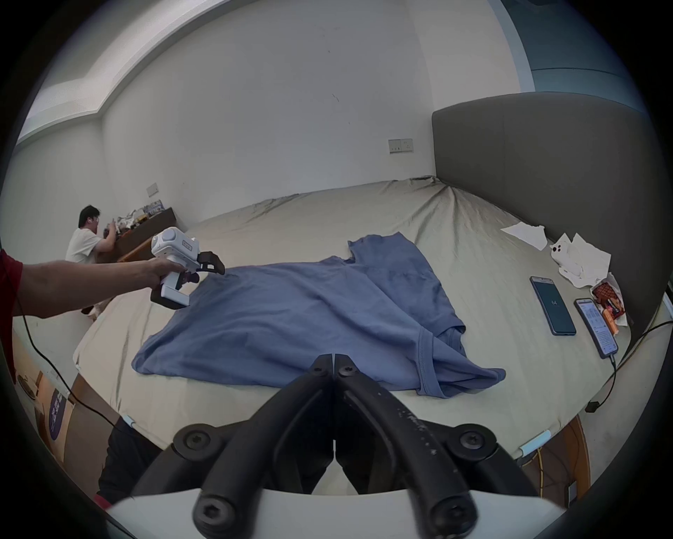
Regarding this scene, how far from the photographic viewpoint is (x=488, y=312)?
0.28 m

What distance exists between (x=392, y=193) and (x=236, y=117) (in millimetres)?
1228

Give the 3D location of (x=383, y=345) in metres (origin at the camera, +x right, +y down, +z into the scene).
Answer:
(0.068, 0.109, 0.270)

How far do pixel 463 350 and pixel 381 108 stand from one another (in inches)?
56.57

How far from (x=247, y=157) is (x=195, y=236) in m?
0.67

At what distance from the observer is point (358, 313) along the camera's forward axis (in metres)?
0.32

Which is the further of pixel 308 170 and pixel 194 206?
pixel 194 206

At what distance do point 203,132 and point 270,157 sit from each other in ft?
2.06

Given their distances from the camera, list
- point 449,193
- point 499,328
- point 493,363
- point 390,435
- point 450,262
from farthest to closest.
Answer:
point 449,193
point 450,262
point 499,328
point 493,363
point 390,435

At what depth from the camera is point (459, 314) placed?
0.30m

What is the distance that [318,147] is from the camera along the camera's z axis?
119.3 cm

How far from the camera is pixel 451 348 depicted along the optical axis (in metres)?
0.22

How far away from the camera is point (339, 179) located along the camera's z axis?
1.32 metres

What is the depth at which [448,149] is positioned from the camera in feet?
3.12

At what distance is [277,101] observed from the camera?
0.99 metres

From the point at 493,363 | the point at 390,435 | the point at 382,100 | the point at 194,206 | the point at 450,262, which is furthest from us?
the point at 194,206

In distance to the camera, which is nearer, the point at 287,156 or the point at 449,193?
the point at 449,193

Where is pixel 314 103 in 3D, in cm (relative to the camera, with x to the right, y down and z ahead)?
(-14.7, -110.5, 101.3)

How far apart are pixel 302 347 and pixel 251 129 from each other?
4.854 ft

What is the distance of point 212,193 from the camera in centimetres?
134.1

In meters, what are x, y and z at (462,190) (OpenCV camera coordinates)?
(0.707, -0.447, 0.921)

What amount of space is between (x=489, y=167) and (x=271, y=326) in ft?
3.33

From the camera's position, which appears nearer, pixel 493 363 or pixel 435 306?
pixel 493 363
